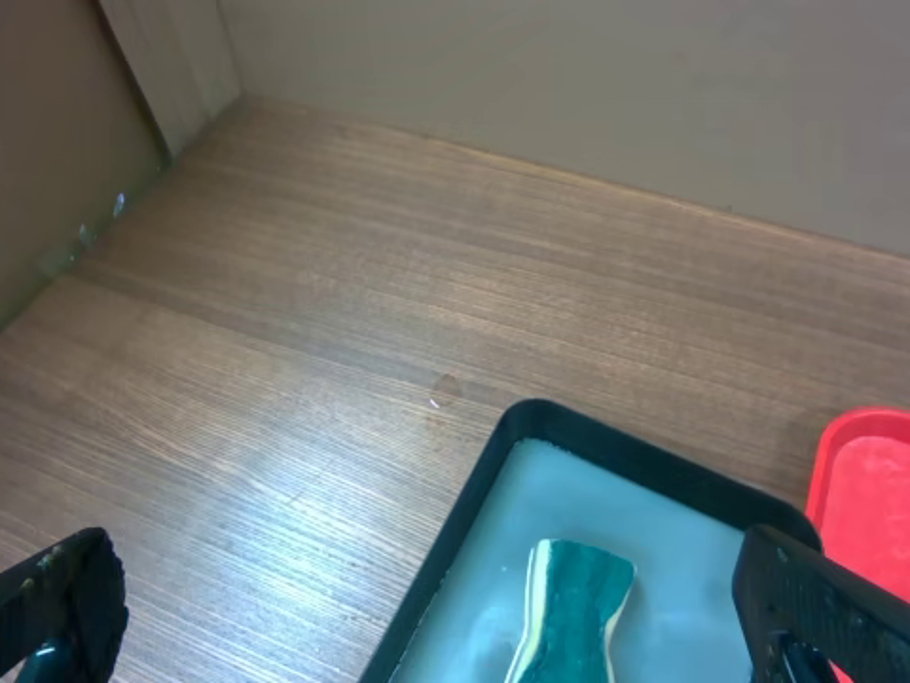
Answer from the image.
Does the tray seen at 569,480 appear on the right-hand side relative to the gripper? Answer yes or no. yes
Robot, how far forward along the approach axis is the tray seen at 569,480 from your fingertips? 0.246 m
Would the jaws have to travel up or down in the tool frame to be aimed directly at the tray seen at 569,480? down
